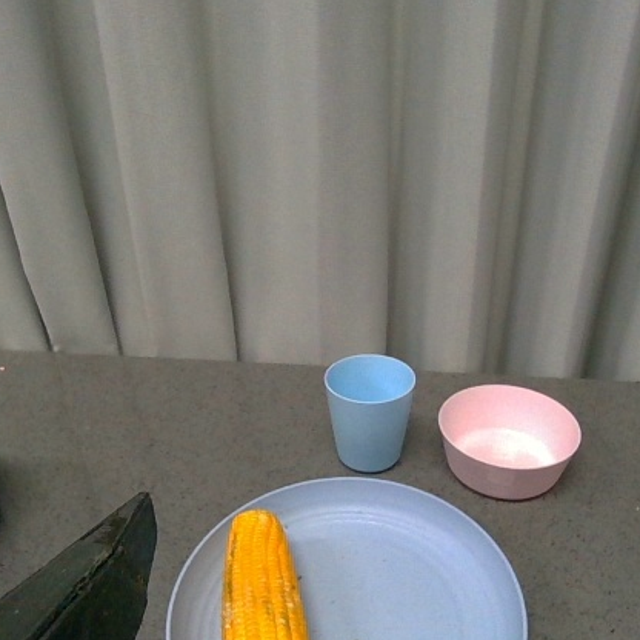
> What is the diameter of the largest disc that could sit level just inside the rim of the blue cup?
0.074 m
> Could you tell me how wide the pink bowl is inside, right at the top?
0.113 m
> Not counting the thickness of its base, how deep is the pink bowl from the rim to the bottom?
0.042 m
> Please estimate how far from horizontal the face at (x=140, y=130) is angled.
87 deg
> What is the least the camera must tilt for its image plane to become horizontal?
64 deg
